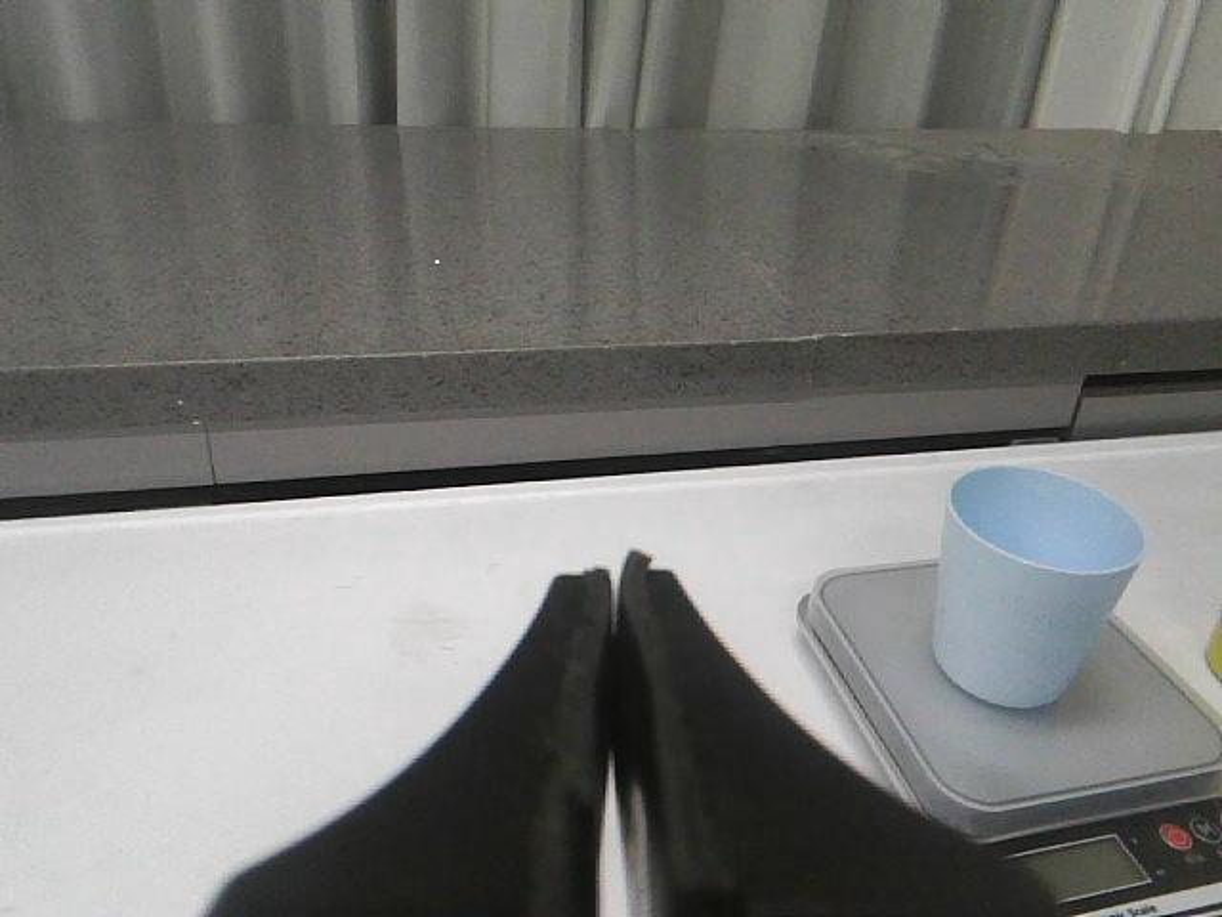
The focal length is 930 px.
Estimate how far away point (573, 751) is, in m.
0.078
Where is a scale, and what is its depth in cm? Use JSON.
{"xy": [1093, 788], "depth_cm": 36.6}
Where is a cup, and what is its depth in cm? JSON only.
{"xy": [1033, 631], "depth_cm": 37.2}
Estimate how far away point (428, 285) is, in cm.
64.0
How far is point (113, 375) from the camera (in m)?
0.516
